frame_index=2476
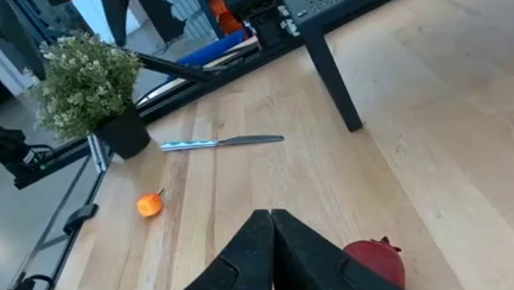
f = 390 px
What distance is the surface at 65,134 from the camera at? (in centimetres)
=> roughly 55.8 centimetres
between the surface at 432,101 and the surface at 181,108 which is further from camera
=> the surface at 181,108
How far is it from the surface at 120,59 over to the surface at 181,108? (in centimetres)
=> roughly 16.9 centimetres
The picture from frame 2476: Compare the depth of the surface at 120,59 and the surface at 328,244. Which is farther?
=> the surface at 120,59
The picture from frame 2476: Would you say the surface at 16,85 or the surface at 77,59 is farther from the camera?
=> the surface at 16,85
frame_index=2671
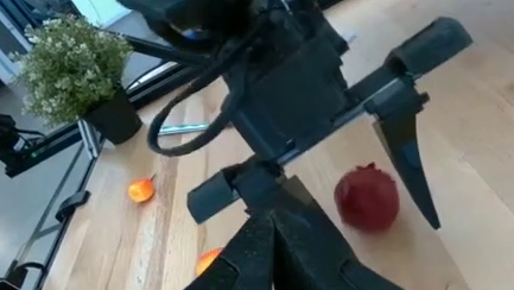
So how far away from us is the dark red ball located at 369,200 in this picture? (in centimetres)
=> roughly 28.0 centimetres
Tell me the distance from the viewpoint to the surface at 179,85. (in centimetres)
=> roughly 71.7 centimetres
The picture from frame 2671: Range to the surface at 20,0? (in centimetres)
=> roughly 61.0 centimetres
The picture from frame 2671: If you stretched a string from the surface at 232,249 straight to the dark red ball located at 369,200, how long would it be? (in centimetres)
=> roughly 22.0 centimetres
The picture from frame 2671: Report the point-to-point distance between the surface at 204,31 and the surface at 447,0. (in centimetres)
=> roughly 41.9 centimetres
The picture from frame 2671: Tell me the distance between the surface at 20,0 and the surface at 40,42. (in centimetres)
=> roughly 14.5 centimetres
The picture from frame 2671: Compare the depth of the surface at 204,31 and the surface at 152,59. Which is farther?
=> the surface at 152,59
